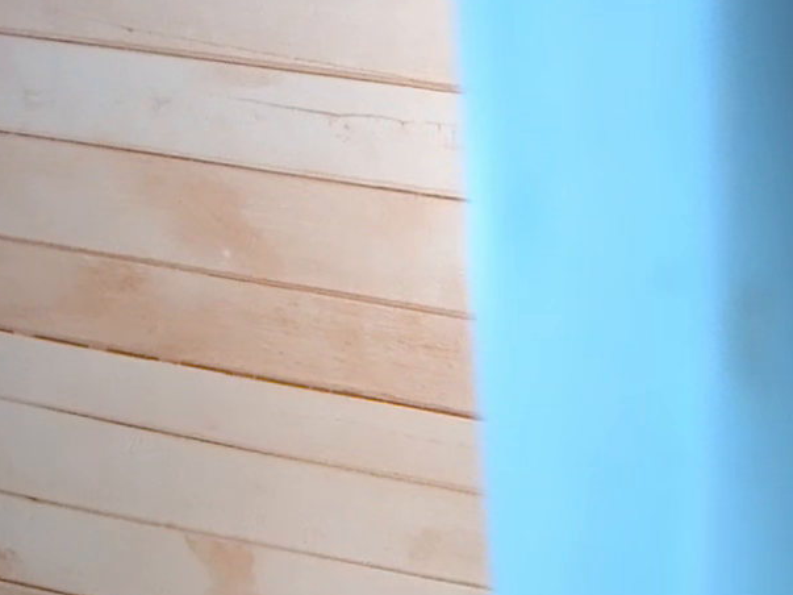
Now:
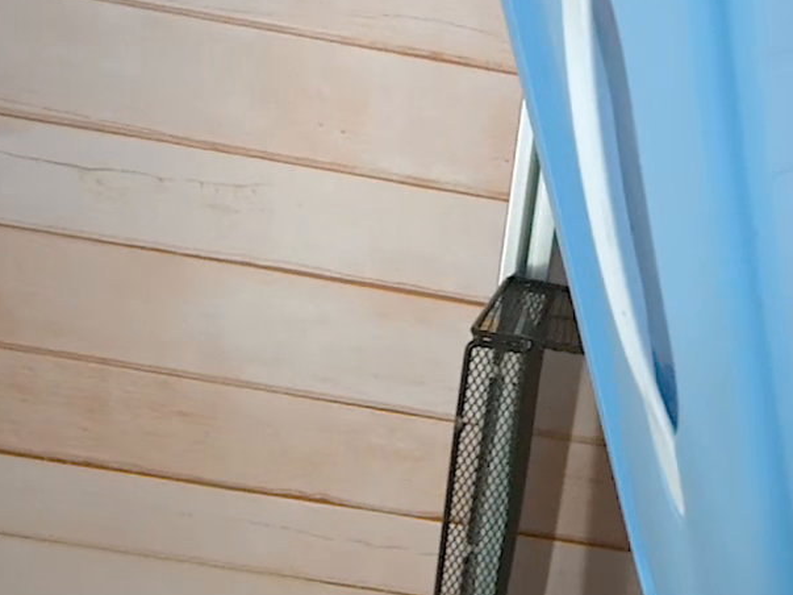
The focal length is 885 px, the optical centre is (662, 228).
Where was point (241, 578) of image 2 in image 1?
[485, 503]
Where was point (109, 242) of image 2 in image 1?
[358, 184]
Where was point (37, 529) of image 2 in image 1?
[305, 452]
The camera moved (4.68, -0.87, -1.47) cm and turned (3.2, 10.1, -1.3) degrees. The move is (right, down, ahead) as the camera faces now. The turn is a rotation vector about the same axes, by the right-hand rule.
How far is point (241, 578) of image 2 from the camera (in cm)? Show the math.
Match in image 1: (485, 503)
Lens distortion: small, but non-square pixels can throw off triangulation
Depth by eye ≈ 59.0 cm
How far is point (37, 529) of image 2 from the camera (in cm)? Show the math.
Match in image 1: (305, 452)
Lens distortion: small, but non-square pixels can throw off triangulation
Depth by eye ≈ 58.1 cm
